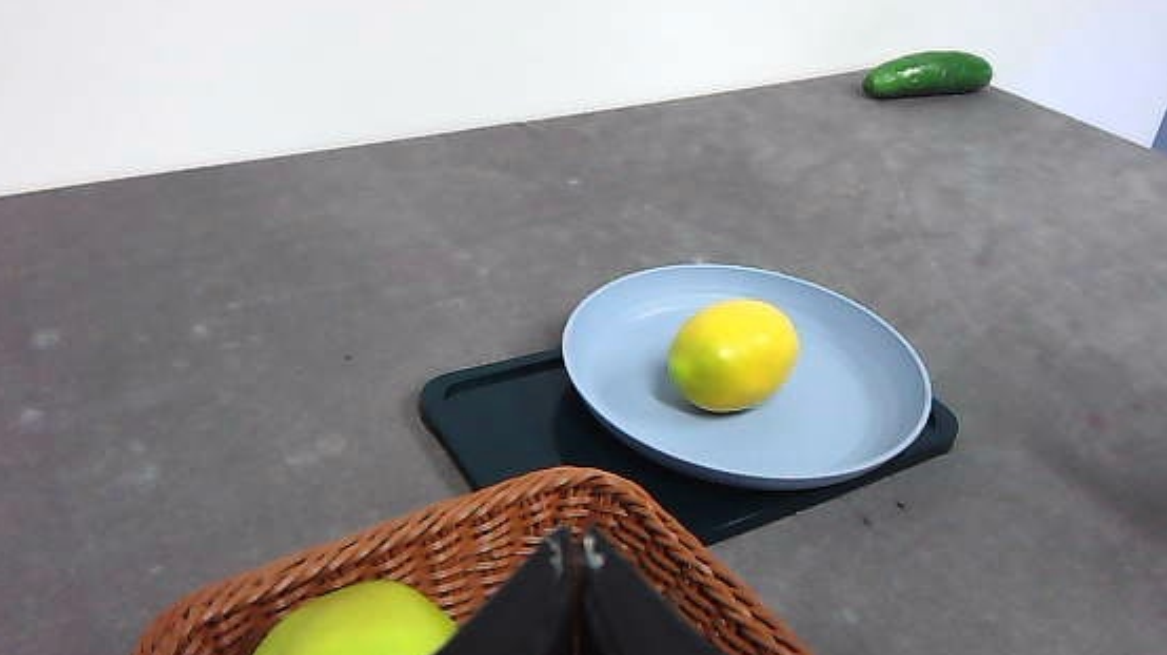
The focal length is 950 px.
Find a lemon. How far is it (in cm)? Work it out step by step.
Location: (734, 356)
Opposite edges: (681, 393), (786, 315)
Apparent size = sqrt((786 - 681)^2 + (393 - 315)^2) = 131 px
Real size ≈ 7.2 cm
Depth = focal length * real size / apparent size = 950 * 7.2 / 131 = 52.2 cm
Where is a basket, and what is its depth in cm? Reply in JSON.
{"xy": [666, 567], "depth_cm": 36.5}
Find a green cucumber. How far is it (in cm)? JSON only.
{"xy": [930, 72], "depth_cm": 100.0}
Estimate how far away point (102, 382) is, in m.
0.52
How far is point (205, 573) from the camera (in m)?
0.41
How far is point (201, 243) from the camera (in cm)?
64.6
